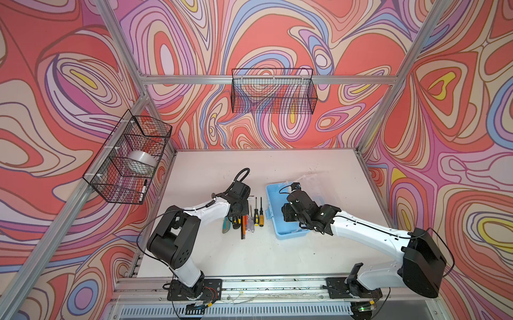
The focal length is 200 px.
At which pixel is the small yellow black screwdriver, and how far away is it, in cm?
(256, 211), 95.7 cm
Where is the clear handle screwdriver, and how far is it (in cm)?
(251, 220), 92.5 cm
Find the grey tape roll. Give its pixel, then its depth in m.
(138, 162), 0.707 m
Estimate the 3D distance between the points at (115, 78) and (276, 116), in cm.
75.2
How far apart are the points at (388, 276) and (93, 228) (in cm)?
92.5
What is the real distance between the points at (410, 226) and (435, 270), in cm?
51.5
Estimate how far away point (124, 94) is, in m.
0.835
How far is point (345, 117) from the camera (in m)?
1.117
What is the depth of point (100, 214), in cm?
69.9
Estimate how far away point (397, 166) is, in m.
0.945
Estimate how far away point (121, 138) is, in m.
0.746
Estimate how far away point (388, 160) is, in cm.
101.2
